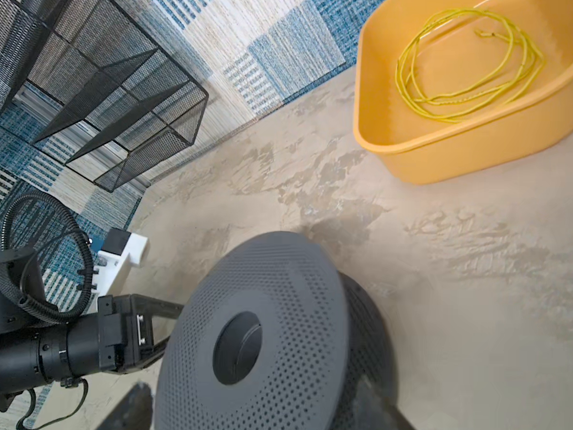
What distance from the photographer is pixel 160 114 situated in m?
0.66

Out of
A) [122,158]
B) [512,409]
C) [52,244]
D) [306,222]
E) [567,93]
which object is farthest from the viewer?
[122,158]

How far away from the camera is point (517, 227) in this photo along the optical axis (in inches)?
9.80

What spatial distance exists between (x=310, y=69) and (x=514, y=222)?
1.363ft

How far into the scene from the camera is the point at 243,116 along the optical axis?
0.67 m

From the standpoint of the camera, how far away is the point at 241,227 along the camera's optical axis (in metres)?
0.46

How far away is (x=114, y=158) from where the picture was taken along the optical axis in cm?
82.0

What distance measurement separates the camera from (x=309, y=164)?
44.2cm

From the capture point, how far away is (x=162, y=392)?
26.6 cm

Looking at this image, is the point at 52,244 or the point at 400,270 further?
the point at 52,244

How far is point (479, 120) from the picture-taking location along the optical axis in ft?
0.77

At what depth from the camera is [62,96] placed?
2.251 feet

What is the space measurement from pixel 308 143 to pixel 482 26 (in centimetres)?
22.3

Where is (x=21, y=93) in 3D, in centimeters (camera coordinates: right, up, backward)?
(-59.0, 25.3, -66.5)

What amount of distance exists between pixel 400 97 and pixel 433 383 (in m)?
0.29

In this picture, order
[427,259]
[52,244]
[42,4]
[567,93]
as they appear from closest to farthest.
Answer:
1. [567,93]
2. [427,259]
3. [42,4]
4. [52,244]

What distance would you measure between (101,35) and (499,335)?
0.71m

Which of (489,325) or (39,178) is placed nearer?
(489,325)

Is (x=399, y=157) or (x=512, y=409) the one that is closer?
(x=512, y=409)

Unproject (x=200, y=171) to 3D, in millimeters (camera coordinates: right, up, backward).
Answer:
(-183, 86, -668)

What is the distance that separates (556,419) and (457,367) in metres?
0.05

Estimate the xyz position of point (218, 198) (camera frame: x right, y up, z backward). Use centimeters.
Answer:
(-12.2, 2.6, -55.5)

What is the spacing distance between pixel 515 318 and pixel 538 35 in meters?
0.25
